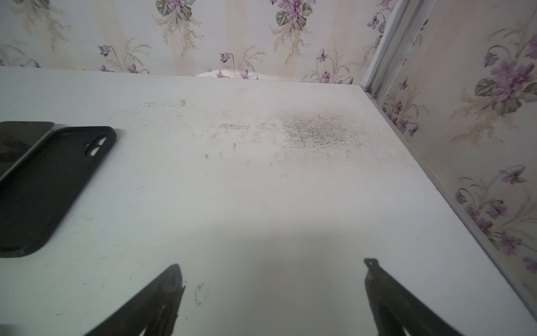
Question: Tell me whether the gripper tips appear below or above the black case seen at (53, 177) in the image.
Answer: The gripper tips appear below the black case seen at (53, 177) in the image.

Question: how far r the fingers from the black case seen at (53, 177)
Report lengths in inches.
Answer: I estimate 10.3 inches.

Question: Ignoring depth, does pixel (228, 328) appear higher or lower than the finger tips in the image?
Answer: Pixel (228, 328) is lower in the image.

